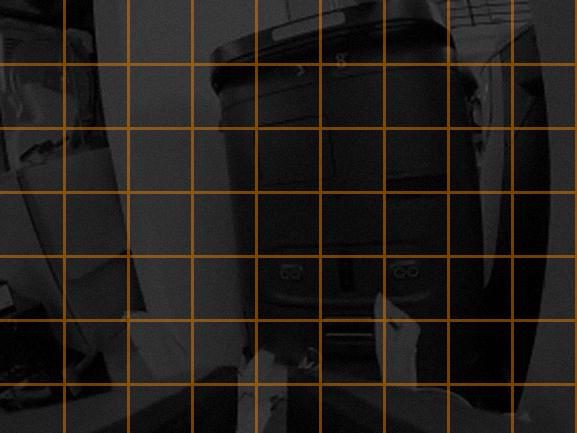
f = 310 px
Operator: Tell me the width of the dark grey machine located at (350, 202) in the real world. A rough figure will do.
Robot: Approximately 51 cm.
